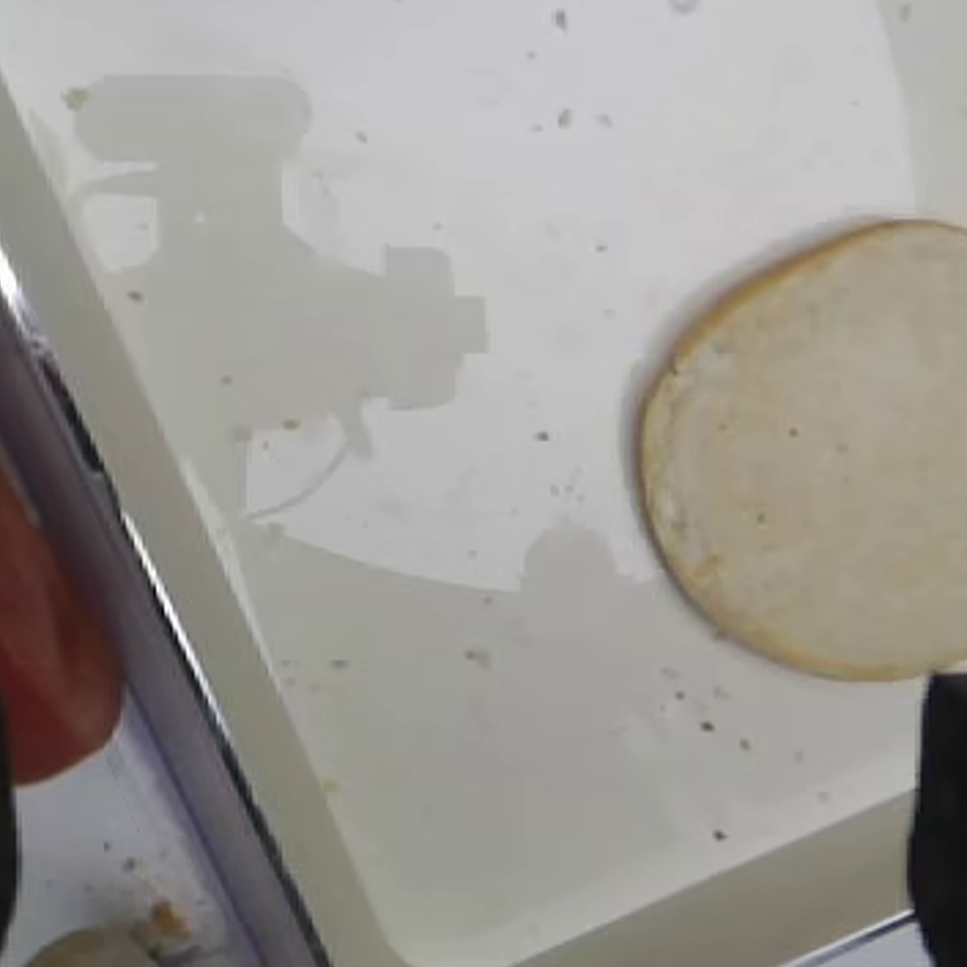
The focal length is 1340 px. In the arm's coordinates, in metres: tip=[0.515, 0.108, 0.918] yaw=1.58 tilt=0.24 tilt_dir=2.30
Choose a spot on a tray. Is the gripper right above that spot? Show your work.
Tray: at (404, 146)
Where the gripper would land: (325, 466)
Offset right in the image ~ 0.016 m
Offset up in the image ~ 0.058 m
Image right, in the arm's axes = (cos(yaw), sin(yaw)) = (cos(1.58), sin(1.58)) = (-0.009, 1.000)
Image up, in the arm's axes = (-sin(yaw), cos(yaw)) = (-1.000, -0.009)
Move = offset right * image right + offset up * image up = 0.016 * (-0.009, 1.000) + 0.058 * (-1.000, -0.009) = (-0.058, 0.015) m
New position = tip + move = (0.515, 0.108) + (-0.058, 0.015) = (0.457, 0.123) m
Length of the move = sqrt((-0.058)**2 + 0.015**2) = 0.060 m
Lined up (within 0.02 m)? 0.060 >= 0.02, so no
